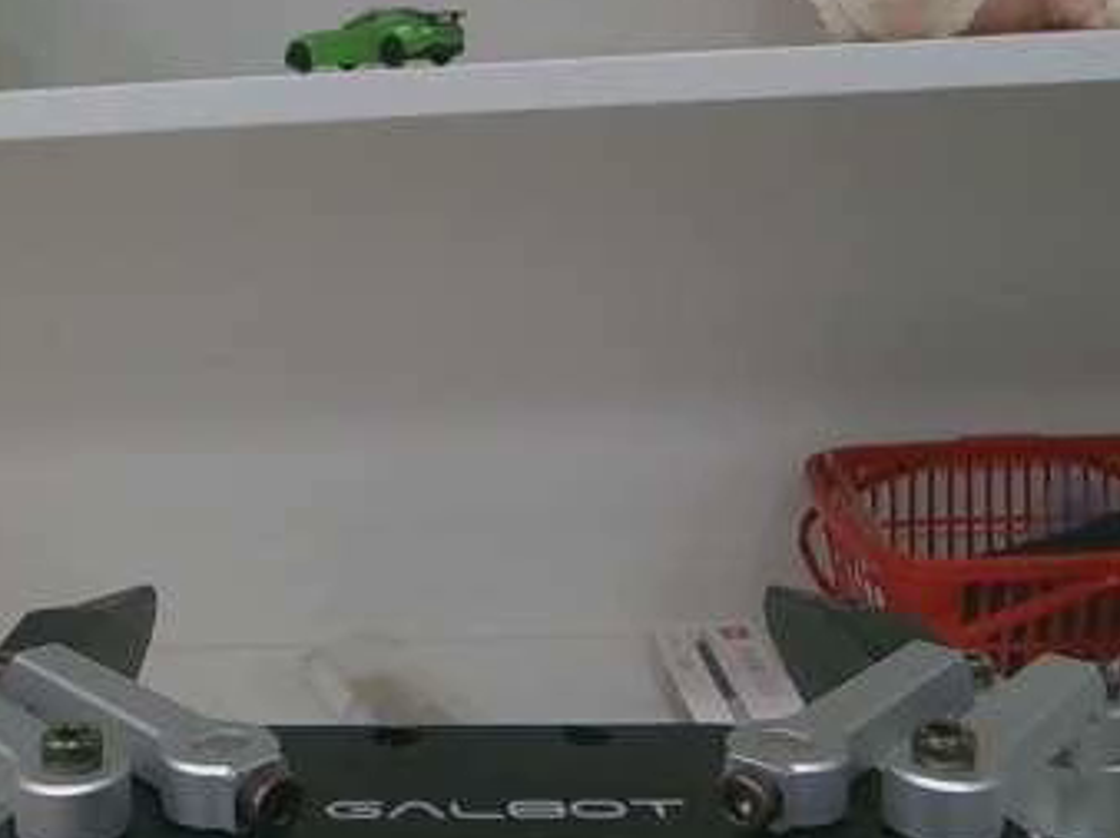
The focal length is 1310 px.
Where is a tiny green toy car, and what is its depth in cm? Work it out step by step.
Location: (386, 38)
Edges: (292, 43), (464, 36)
Size in pixels = sqrt((464 - 292)^2 + (43 - 36)^2) = 172 px
Real size ≈ 7.6 cm
Depth = focal length * real size / size in pixels = 1310 * 7.6 / 172 = 57.9 cm
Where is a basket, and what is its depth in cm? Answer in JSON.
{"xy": [896, 558], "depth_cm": 59.5}
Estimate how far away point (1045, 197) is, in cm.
72.4
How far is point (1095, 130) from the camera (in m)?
0.716
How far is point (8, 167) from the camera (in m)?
0.748
